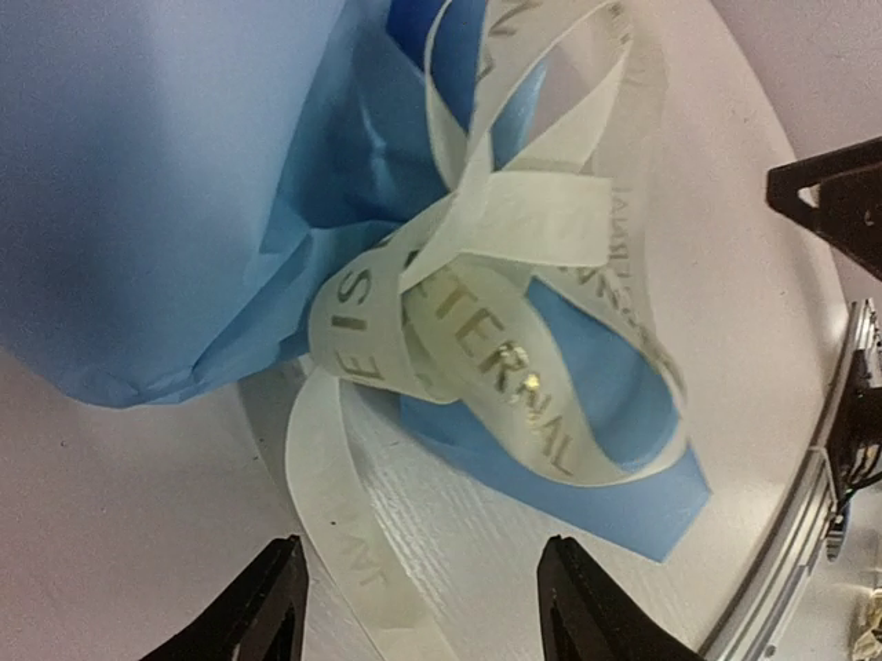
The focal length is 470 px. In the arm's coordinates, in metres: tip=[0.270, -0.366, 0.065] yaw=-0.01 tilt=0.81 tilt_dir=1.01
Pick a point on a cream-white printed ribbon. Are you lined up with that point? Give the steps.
Cream-white printed ribbon: pixel (427, 317)
Where the gripper would land if lowered straight down: (345, 513)
Error right in the picture: about -0.004 m
Error up in the picture: about 0.052 m
Picture right, in the arm's axes = (cos(yaw), sin(yaw)) = (cos(-0.01), sin(-0.01)) = (1.000, -0.010)
Picture up, in the arm's axes = (-sin(yaw), cos(yaw)) = (0.010, 1.000)
Move = error right * picture right + error up * picture up = -0.004 * (1.000, -0.010) + 0.052 * (0.010, 1.000) = (-0.003, 0.052) m
Goal = tip + move = (0.270, -0.366) + (-0.003, 0.052) = (0.267, -0.314) m
Distance to move = sqrt((-0.003)^2 + 0.052^2) = 0.052 m
Lined up (within 0.02 m)? 0.052 >= 0.02, so no
